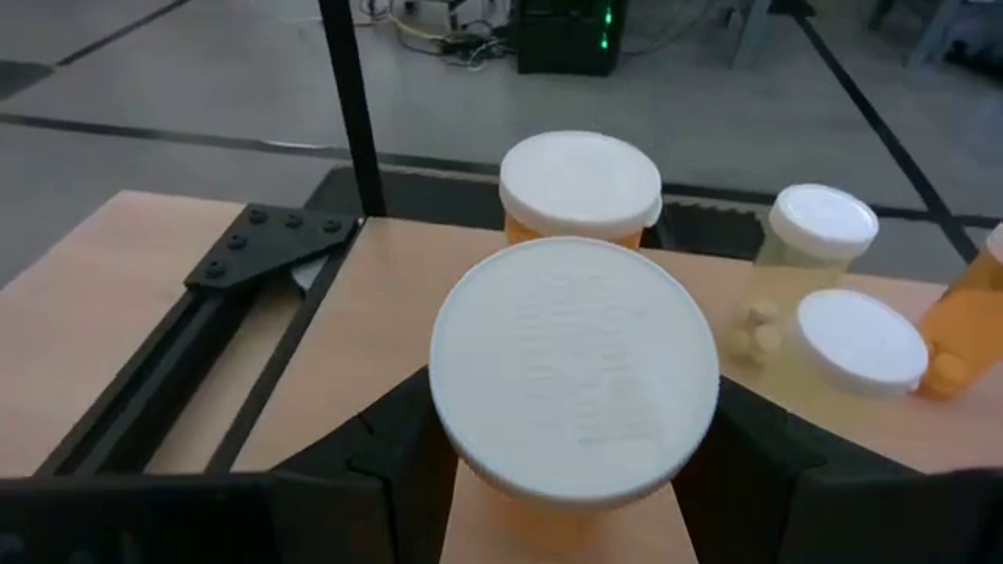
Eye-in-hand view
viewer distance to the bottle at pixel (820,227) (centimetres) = 13.7
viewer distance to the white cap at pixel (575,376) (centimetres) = 7.7
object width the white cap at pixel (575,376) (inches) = 1.7
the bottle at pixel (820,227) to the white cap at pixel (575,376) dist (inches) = 4.0
